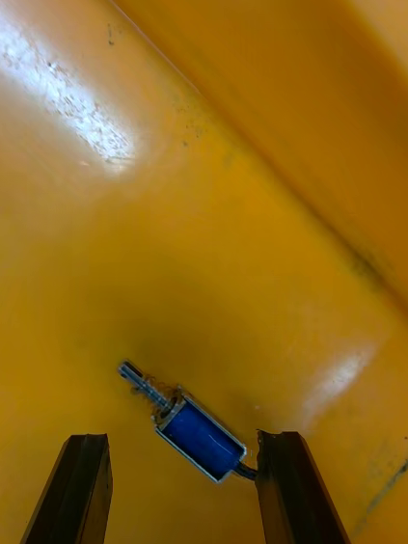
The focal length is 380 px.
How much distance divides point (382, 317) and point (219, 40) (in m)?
0.116

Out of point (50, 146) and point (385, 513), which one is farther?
point (385, 513)

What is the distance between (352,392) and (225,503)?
66 mm

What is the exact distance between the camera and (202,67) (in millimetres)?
114

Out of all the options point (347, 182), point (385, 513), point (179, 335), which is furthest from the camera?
point (385, 513)

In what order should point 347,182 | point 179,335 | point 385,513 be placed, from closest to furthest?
1. point 347,182
2. point 179,335
3. point 385,513

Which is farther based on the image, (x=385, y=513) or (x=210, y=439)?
(x=385, y=513)

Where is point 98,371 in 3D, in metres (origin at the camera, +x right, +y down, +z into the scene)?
(-0.036, 0.034, 0.129)

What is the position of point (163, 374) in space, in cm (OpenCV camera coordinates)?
(-1.4, 3.6, 13.5)

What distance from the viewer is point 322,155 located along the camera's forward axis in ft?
0.366

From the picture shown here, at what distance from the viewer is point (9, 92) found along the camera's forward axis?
112mm

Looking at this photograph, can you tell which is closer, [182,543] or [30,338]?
[30,338]

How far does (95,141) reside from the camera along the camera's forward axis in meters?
0.120

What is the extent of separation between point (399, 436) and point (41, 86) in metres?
0.189

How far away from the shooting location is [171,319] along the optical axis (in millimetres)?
133

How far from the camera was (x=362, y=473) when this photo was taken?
15.9cm

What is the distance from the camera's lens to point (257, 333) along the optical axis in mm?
141

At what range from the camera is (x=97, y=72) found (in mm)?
117

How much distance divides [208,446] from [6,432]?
68mm

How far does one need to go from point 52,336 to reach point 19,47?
91mm

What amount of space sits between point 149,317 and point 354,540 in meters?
0.129

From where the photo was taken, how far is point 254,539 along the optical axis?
15.1cm

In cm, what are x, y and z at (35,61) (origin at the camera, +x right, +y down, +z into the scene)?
(-5.2, -6.5, 11.3)
